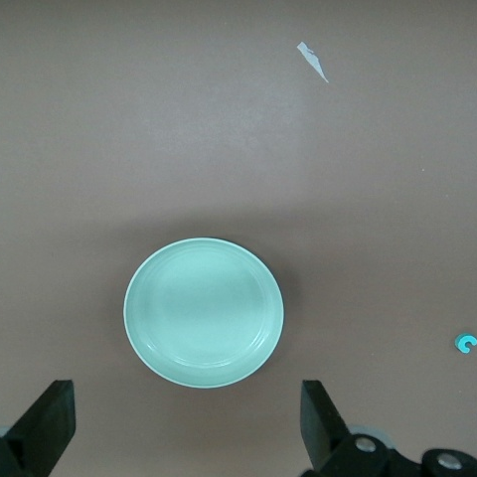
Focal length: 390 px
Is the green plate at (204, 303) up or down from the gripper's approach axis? Down.
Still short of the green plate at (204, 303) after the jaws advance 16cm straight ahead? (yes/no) Yes.
